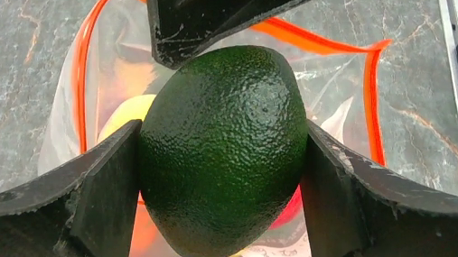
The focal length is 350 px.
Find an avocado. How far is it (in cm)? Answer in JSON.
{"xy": [223, 141], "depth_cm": 10.6}
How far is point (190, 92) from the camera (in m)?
0.115
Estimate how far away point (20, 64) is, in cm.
47.1
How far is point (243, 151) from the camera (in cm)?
10.6
